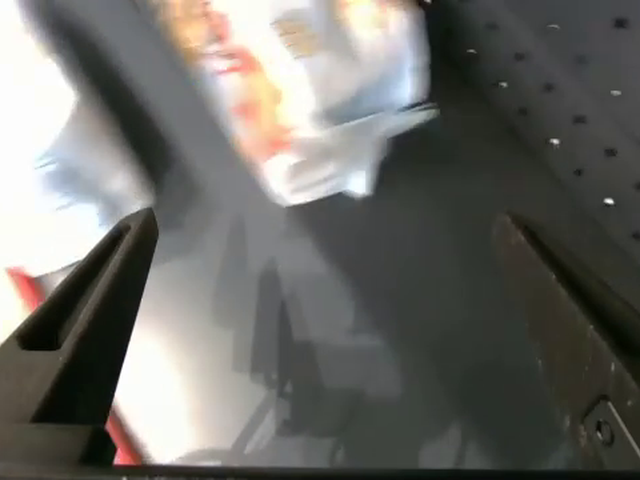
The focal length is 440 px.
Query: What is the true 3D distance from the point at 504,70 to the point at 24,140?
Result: 0.263 m
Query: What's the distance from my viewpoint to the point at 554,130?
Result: 0.274 m
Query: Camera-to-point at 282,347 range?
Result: 0.230 m
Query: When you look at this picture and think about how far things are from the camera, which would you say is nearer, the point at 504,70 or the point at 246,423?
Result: The point at 246,423
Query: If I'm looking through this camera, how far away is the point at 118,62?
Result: 0.267 m
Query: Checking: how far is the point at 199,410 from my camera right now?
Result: 0.213 m
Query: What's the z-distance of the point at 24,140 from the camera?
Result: 0.135 m
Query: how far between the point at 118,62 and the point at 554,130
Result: 0.272 m
